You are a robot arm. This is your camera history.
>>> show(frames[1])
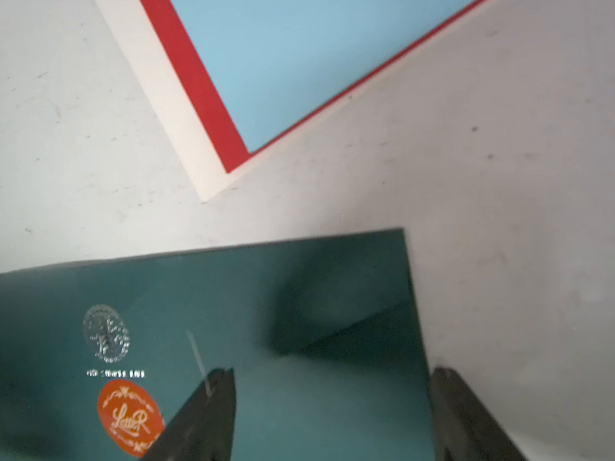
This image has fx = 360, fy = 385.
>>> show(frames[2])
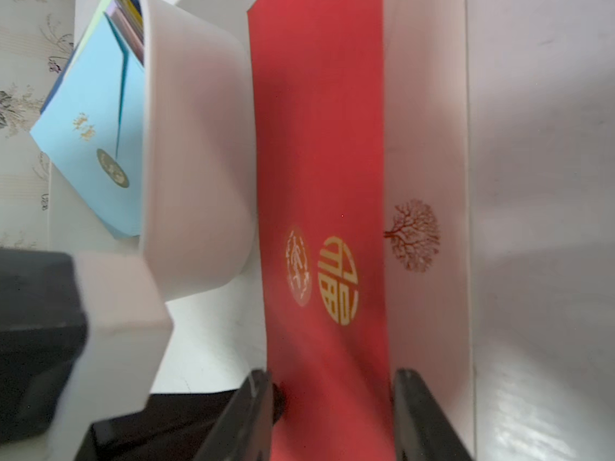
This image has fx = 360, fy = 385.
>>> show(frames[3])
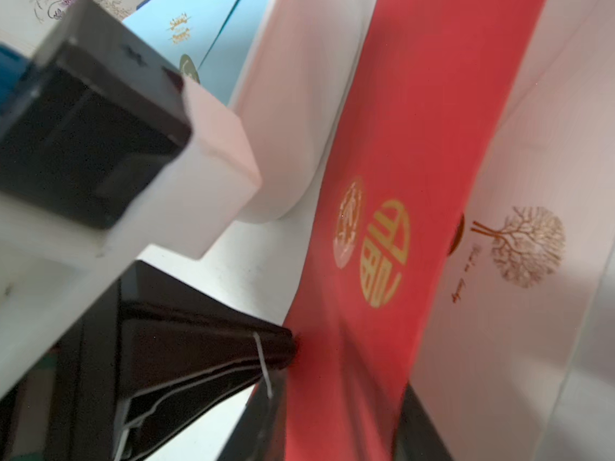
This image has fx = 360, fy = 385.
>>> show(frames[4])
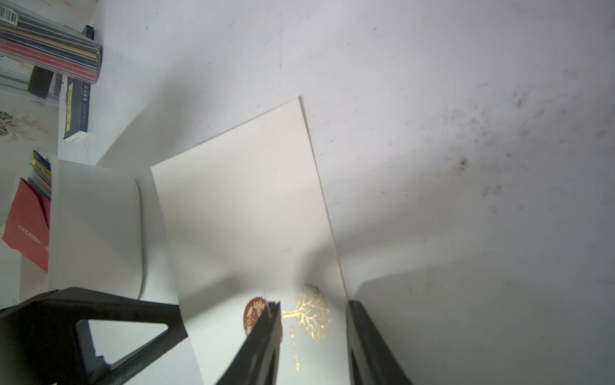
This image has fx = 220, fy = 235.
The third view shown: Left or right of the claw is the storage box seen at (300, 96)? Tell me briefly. Left, that's it.
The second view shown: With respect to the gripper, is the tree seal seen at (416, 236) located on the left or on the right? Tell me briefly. Right, judging by the image.
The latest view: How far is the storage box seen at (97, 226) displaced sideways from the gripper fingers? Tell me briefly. That's 18.7 cm to the left.
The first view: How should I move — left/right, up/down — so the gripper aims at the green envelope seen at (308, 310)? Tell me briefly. I'd say 0.5 cm to the left and 1.7 cm up.
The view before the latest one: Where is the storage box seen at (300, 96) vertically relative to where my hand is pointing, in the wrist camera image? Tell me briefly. Move 4.5 cm up.
